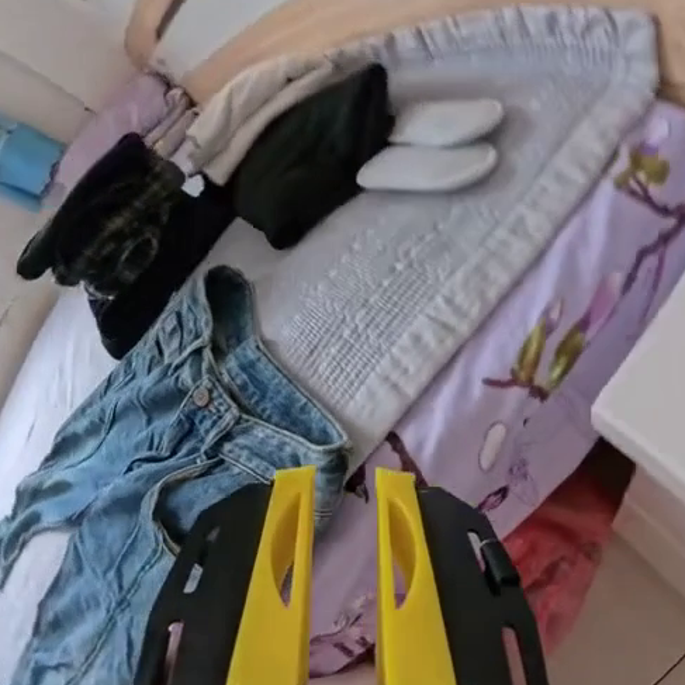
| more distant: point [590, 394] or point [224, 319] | point [224, 319] |
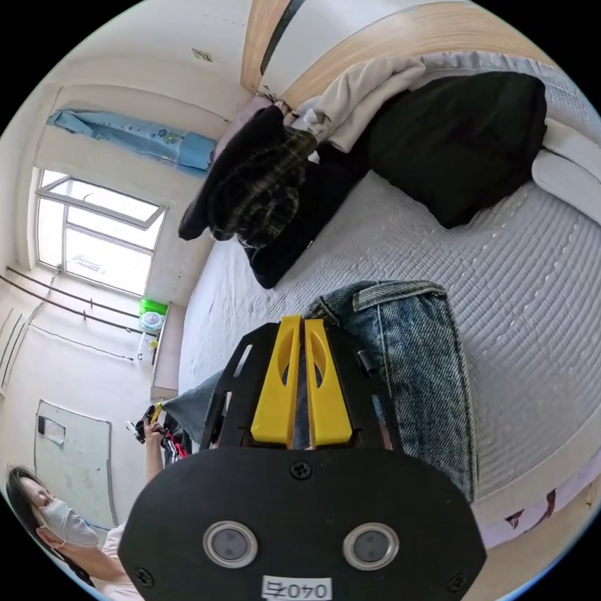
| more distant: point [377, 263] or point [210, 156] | point [210, 156] |
